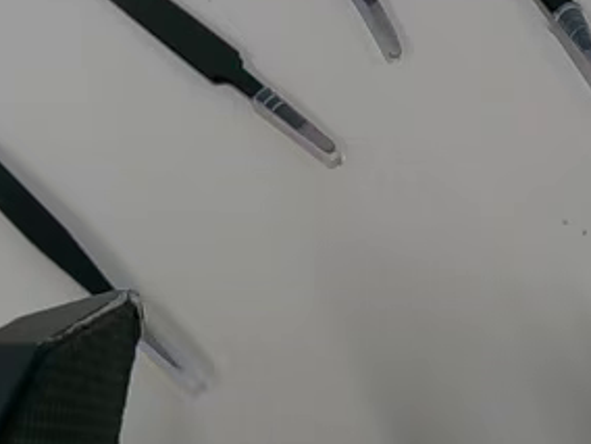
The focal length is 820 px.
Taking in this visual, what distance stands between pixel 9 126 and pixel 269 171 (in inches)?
2.76

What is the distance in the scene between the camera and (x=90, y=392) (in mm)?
87

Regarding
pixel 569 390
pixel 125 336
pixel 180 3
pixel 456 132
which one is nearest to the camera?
pixel 125 336

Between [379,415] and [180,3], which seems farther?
[180,3]

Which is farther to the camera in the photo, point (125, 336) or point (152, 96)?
point (152, 96)

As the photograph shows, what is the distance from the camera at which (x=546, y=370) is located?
0.136 meters

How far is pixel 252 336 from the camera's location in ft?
0.504

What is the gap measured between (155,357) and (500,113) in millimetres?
84

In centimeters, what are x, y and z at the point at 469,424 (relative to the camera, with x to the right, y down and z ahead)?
(2.9, 3.4, 13.5)

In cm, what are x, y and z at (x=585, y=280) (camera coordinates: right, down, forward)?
(5.1, 1.0, 14.2)

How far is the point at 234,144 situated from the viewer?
0.589ft

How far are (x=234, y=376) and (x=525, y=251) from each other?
58 millimetres

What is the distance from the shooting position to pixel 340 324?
150mm

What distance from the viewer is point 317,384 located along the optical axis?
145mm

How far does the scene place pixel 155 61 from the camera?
0.199 meters

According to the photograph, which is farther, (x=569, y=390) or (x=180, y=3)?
(x=180, y=3)

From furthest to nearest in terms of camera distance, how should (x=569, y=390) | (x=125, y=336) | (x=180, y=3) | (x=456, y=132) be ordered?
(x=180, y=3) > (x=456, y=132) > (x=569, y=390) > (x=125, y=336)

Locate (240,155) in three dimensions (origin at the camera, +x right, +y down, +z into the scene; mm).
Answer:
(-12, -14, 178)

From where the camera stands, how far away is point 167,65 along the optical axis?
0.648 feet

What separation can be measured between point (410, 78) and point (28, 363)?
12.2cm

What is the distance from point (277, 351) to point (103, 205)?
0.056 meters

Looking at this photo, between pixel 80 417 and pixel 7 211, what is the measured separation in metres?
0.108

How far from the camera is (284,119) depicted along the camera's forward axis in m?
0.179
